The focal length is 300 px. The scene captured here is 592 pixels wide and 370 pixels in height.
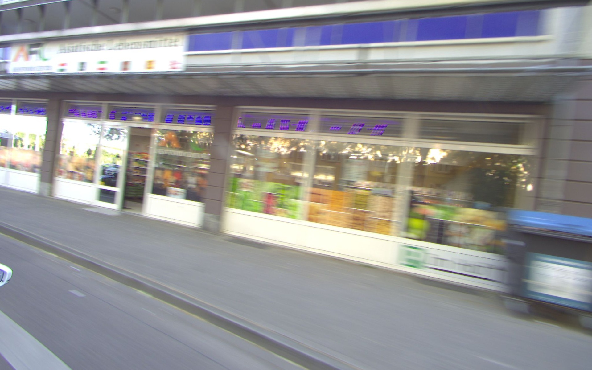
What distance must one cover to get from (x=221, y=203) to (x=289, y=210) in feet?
5.50

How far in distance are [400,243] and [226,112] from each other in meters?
4.76

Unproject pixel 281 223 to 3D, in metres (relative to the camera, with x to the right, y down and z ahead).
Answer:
(-0.34, 0.65, 6.78)

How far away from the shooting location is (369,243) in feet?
19.9

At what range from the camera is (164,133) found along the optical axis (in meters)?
8.29

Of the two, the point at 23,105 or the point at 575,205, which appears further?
the point at 23,105

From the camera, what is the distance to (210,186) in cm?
732

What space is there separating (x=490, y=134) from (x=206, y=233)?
680cm

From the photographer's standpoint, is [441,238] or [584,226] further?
[441,238]

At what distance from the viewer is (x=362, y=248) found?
240 inches

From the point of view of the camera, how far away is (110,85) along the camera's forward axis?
734 centimetres

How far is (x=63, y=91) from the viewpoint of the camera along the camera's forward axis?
903cm

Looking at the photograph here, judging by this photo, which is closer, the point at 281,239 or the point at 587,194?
the point at 587,194

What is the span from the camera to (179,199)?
7.81 meters

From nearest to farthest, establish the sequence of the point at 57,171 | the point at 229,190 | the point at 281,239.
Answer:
the point at 281,239 < the point at 229,190 < the point at 57,171

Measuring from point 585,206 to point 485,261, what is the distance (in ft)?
5.38

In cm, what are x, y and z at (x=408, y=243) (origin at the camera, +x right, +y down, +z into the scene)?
(212, 92, 581)

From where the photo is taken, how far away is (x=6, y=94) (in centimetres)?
1039

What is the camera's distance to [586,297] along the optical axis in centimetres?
387

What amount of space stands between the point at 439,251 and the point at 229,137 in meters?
5.03

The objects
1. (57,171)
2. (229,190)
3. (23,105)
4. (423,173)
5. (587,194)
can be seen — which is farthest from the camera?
(423,173)

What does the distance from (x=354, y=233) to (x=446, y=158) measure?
6.79m

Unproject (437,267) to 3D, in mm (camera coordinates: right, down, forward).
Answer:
(2591, 1324, 5631)
